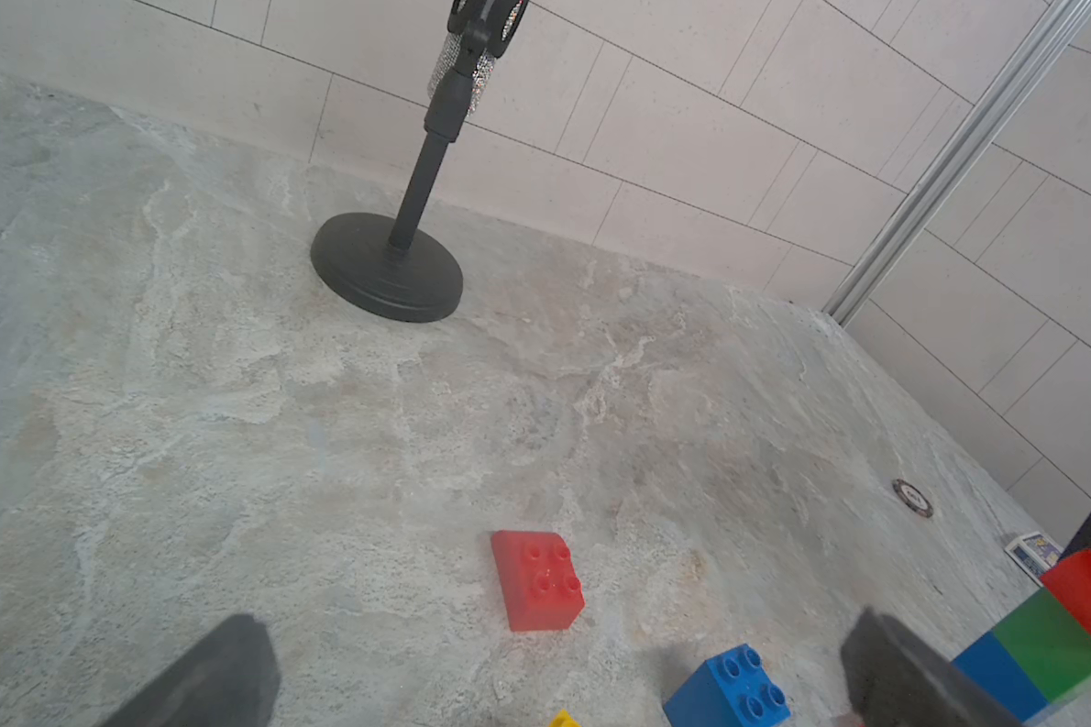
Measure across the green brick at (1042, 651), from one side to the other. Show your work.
True size ≈ 3.4 cm
Opposite edges: (1023, 668), (1078, 623)
Size in pixels = √((1078 - 1023)² + (668 - 623)²) = 71 px
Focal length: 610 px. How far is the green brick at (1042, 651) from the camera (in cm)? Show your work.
Depth = focal length · true size / size in pixels = 610 · 3.4 / 71 = 29.2 cm
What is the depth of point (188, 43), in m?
0.473
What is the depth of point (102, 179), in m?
0.377
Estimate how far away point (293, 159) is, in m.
0.494
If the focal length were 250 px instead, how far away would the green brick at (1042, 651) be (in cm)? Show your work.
Depth = focal length · true size / size in pixels = 250 · 3.4 / 71 = 12.0 cm
